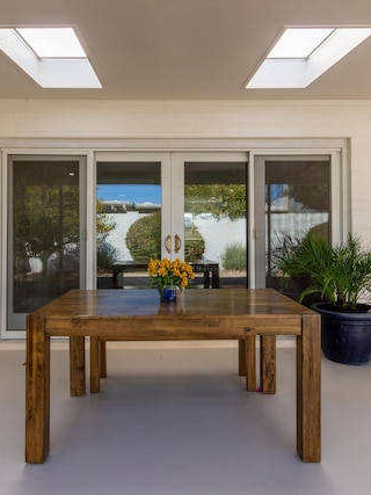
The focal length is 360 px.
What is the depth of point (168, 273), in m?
1.96
